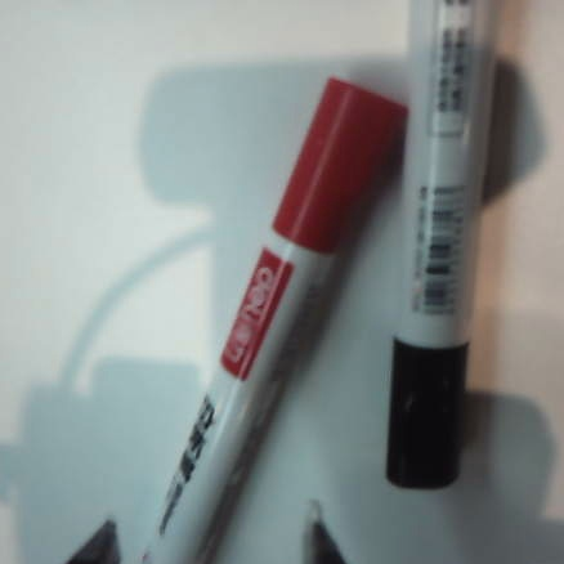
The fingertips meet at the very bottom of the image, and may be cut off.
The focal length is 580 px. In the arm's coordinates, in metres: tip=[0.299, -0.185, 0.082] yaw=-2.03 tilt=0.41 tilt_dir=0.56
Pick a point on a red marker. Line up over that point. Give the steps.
Red marker: at (271, 323)
Spot straight below the gripper: (304, 411)
Error right in the image ≈ -0.004 m
Error up in the image ≈ 0.026 m
Image right, in the arm's axes = (cos(yaw), sin(yaw)) = (cos(-2.03), sin(-2.03)) = (-0.443, -0.896)
Image up, in the arm's axes = (-sin(yaw), cos(yaw)) = (0.896, -0.443)
Move = error right · image right + error up · image up = -0.004 · (-0.443, -0.896) + 0.026 · (0.896, -0.443) = (0.025, -0.008) m
Target = tip + move = (0.299, -0.185) + (0.025, -0.008) = (0.324, -0.193) m
Distance to move = √(0.025² + (-0.008)²) = 0.026 m
Lined up to begin with (within 0.02 m)? 0.026 ≥ 0.02, so no
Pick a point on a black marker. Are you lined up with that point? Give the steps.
Black marker: at (432, 258)
Spot straight below the gripper: (304, 411)
Error right in the image ≈ 0.027 m
Error up in the image ≈ 0.043 m
Image right, in the arm's axes = (cos(yaw), sin(yaw)) = (cos(-2.03), sin(-2.03)) = (-0.443, -0.896)
Image up, in the arm's axes = (-sin(yaw), cos(yaw)) = (0.896, -0.443)
Move = error right · image right + error up · image up = 0.027 · (-0.443, -0.896) + 0.043 · (0.896, -0.443) = (0.027, -0.043) m
Target = tip + move = (0.299, -0.185) + (0.027, -0.043) = (0.326, -0.228) m
Distance to move = √(0.027² + (-0.043)²) = 0.051 m
Lined up (within 0.02 m)? 0.051 ≥ 0.02, so no
